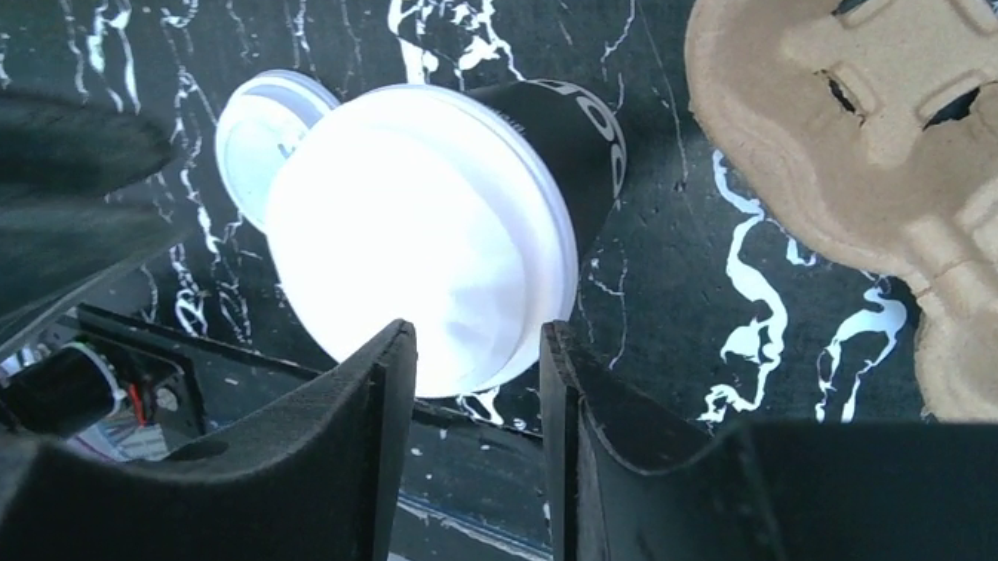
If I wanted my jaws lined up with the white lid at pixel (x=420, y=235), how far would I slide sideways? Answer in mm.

14 mm to the left, roughly.

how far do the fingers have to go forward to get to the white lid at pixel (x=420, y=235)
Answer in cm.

Still 2.7 cm.

